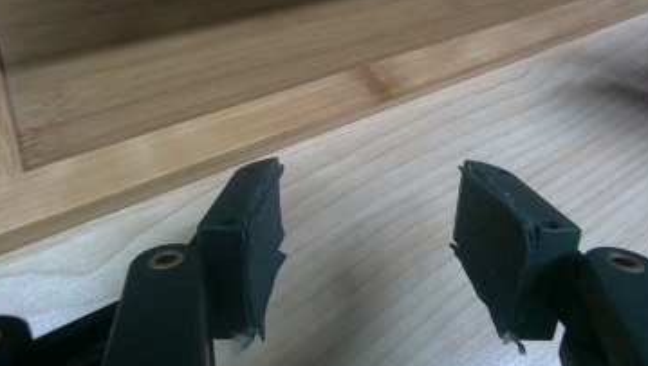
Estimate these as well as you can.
For this image, determine the depth of the point at 212,258. No need to be exact.
8 centimetres from the camera.
For this image, determine the depth of the point at 26,71. No need to be exact.
16 centimetres from the camera.
For this image, determine the depth of the point at 304,60. No need to be exact.
18 centimetres from the camera.
For this image, determine the depth of the point at 412,36. No need to be exact.
20 centimetres from the camera.
For this image, determine the depth of the point at 394,249. No need to be exact.
14 centimetres from the camera.
